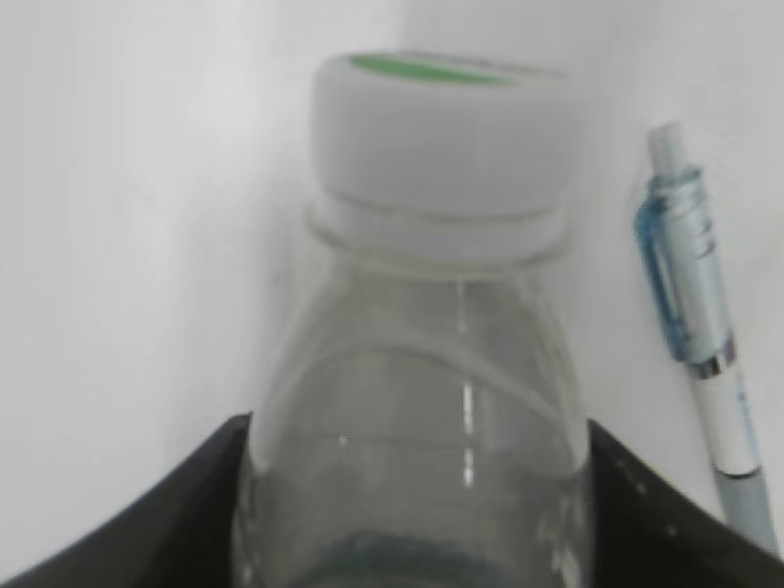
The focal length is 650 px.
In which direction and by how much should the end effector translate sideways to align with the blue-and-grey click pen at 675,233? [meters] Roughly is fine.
right 0.06 meters
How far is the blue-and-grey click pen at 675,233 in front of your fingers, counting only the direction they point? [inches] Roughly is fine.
around 2 inches
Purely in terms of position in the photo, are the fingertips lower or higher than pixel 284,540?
higher
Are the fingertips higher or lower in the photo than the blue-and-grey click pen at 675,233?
lower
